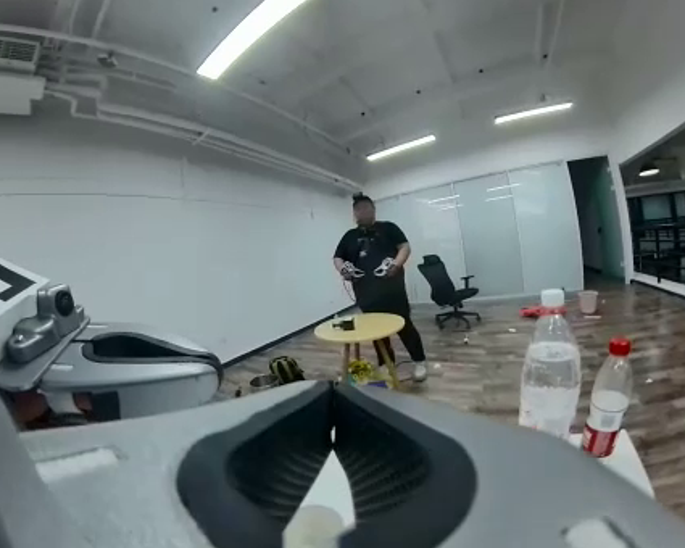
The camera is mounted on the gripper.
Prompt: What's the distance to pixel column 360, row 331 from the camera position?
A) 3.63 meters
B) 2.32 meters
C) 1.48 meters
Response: C) 1.48 meters

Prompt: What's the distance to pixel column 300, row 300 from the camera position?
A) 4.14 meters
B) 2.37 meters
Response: A) 4.14 meters

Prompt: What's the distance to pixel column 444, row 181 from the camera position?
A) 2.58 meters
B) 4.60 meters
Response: B) 4.60 meters

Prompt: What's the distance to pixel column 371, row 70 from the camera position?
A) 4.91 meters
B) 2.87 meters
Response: B) 2.87 meters

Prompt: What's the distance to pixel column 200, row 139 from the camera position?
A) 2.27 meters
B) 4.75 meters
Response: A) 2.27 meters

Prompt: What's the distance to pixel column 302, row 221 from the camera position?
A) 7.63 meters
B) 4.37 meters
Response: B) 4.37 meters

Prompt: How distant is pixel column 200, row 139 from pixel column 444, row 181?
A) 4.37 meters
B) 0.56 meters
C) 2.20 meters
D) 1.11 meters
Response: A) 4.37 meters

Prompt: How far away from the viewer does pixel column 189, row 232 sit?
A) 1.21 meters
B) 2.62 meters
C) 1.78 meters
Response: B) 2.62 meters

